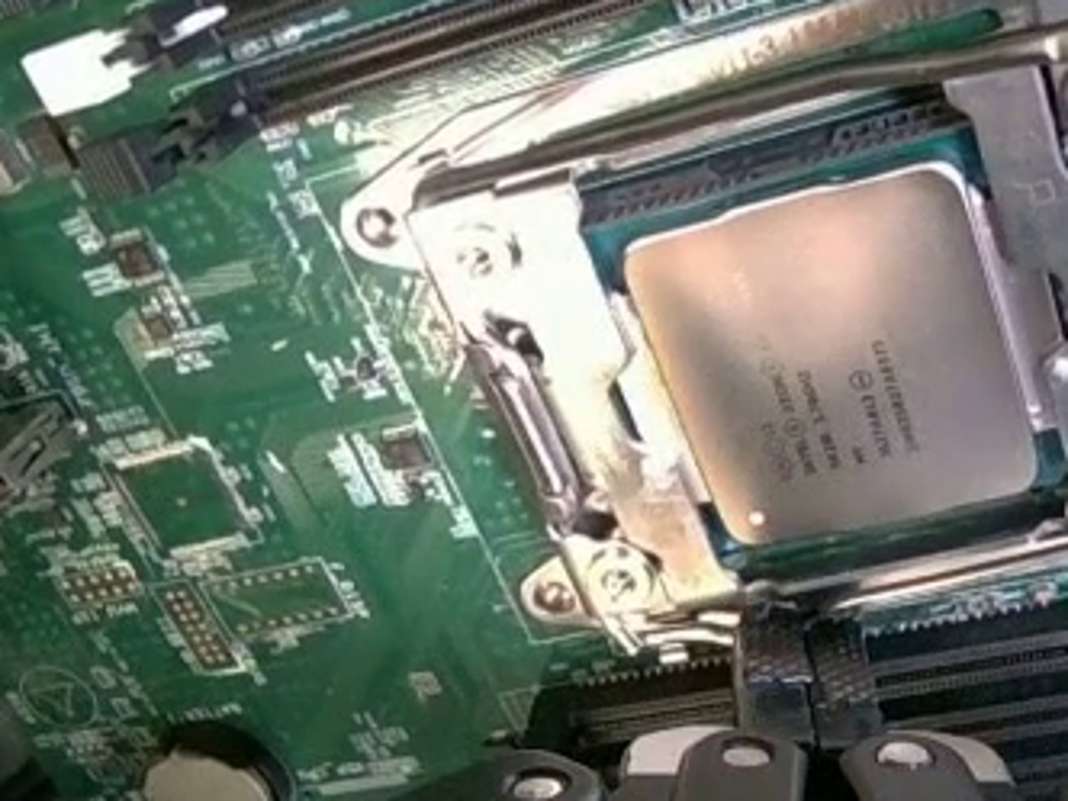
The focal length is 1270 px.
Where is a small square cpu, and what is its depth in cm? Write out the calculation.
Position in the image: (837, 400)
Edge pixels: (681, 411), (1005, 315)
Apparent size = √((1005 - 681)² + (411 - 315)²) = 338 px
Real size ≈ 3.8 cm
Depth = focal length × real size / apparent size = 1270 × 3.8 / 338 = 14.3 cm
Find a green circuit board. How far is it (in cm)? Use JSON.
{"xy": [246, 451], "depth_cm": 16.7}
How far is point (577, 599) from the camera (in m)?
0.17
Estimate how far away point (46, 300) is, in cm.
16.1
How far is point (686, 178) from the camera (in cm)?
13.7
